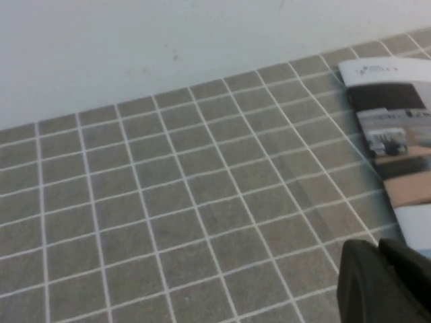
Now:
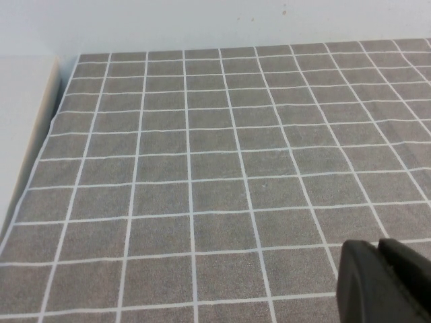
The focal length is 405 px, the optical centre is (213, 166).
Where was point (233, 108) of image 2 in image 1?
[143, 190]
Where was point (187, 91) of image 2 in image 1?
[90, 175]
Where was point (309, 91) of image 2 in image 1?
[217, 150]
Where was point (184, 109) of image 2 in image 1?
[89, 202]
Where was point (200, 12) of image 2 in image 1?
[87, 74]
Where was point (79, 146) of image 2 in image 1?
out of view
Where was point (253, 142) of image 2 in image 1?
[169, 236]
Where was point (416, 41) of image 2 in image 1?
[312, 62]
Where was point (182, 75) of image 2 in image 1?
[81, 151]
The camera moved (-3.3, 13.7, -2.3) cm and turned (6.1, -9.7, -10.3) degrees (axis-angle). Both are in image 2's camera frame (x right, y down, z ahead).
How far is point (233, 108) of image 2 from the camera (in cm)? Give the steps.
In image 1: (143, 190)
Lens distortion: small
Without the rotation = (143, 190) rotated by (-6.1, 9.7, 10.3) degrees = (205, 226)
Parallax in y = 226 - 108 = 118 px
Pixels from centre = 226 - 166 = 60 px
Depth = (focal length * move down - pixels from centre * move ahead) / parallax = (405 * 13.7 - 60 * (-2.3)) / 118 = (5548.5 - (-138)) / 118 = 5686.5 / 118 = 48.2 cm
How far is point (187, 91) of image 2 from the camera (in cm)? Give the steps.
In image 1: (90, 175)
Lens distortion: small
Without the rotation = (90, 175) rotated by (-6.1, 9.7, 10.3) degrees = (158, 202)
Parallax in y = 202 - 91 = 111 px
Pixels from centre = 202 - 166 = 36 px
Depth = (focal length * move down - pixels from centre * move ahead) / parallax = (405 * 13.7 - 36 * (-2.3)) / 111 = (5548.5 - (-82.8)) / 111 = 5631.3 / 111 = 50.7 cm
